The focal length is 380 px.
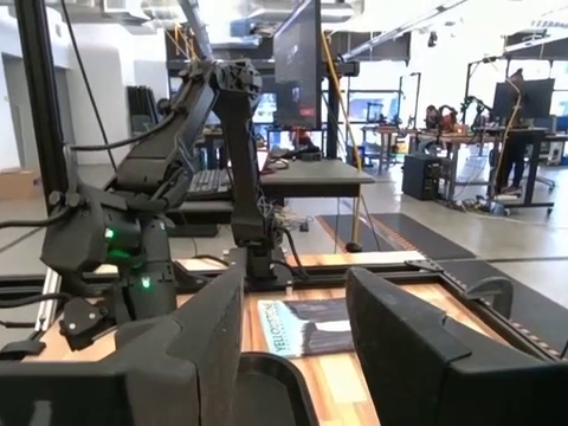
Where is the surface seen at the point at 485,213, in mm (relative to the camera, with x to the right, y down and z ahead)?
(2218, 8, 4312)

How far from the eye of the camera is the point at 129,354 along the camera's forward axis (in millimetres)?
60

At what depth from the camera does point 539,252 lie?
3205 mm

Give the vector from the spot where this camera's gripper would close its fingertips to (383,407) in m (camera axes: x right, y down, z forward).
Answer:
(0.016, 0.022, -0.029)

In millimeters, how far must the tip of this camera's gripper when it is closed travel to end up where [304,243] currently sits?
3180

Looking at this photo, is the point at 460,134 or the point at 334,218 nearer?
the point at 334,218

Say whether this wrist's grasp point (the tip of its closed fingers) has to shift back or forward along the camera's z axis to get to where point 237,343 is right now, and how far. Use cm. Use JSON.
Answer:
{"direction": "back", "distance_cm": 2.0}

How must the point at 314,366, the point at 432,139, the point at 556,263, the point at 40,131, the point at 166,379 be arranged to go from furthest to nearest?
1. the point at 432,139
2. the point at 556,263
3. the point at 40,131
4. the point at 314,366
5. the point at 166,379

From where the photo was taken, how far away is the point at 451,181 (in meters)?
4.588

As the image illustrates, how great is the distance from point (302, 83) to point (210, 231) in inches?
22.71

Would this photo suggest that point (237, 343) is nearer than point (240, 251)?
Yes

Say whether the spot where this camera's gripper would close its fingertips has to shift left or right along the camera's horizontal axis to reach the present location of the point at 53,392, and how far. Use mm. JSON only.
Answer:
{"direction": "left", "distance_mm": 26}

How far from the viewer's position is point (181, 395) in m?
0.052

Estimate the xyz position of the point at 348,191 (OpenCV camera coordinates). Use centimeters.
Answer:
(19.5, -6.7, 118.3)

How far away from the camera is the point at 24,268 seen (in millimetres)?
2822

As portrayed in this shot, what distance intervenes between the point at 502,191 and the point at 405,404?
4.937m

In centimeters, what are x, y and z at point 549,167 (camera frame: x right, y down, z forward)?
(370.0, -63.4, 549.0)

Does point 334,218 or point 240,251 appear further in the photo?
point 334,218

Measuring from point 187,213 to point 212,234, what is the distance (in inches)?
8.46

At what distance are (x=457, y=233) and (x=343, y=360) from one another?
11.438ft

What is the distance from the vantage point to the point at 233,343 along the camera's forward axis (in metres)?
0.086

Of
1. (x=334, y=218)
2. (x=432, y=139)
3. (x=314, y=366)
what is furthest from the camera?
(x=432, y=139)

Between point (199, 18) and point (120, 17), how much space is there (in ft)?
3.738

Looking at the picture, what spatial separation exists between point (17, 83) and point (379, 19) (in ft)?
16.412

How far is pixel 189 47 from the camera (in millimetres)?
5050

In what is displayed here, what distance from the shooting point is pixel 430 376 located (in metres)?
0.062

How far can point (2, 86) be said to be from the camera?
4.843 m
